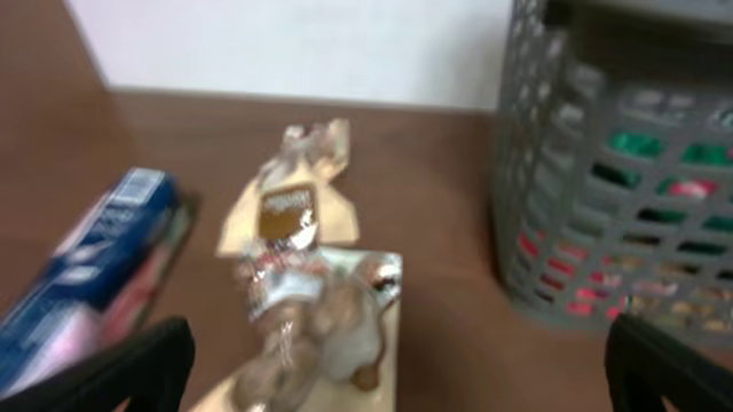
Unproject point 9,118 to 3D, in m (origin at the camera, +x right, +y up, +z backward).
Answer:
(-0.528, 0.131, -0.542)

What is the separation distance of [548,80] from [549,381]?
0.243 meters

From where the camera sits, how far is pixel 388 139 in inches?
22.28

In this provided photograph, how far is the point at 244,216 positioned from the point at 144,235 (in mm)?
101

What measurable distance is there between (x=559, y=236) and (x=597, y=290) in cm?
7.3

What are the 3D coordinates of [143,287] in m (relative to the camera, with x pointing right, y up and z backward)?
(-0.212, -0.076, -0.347)

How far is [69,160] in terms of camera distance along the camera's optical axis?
521mm

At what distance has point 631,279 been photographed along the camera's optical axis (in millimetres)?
263

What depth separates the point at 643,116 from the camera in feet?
0.574

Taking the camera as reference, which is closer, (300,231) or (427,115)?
(300,231)

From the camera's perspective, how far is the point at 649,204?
0.675ft

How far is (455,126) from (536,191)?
0.365 meters

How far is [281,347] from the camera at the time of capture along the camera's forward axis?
0.291 m

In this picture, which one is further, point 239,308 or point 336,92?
point 336,92

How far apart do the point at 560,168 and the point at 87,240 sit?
38.0cm

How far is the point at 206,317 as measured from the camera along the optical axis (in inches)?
13.74

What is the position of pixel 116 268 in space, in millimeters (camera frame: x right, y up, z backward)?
(-214, -52, -311)

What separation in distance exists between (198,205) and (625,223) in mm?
436

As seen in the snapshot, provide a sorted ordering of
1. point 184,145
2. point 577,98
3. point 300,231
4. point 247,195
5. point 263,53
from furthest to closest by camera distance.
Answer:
point 263,53, point 184,145, point 247,195, point 300,231, point 577,98

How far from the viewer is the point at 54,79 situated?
0.603 metres

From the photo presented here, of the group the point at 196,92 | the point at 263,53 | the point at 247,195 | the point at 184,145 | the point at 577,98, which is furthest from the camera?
the point at 196,92

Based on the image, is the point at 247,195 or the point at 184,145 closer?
the point at 247,195

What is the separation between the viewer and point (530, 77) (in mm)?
257
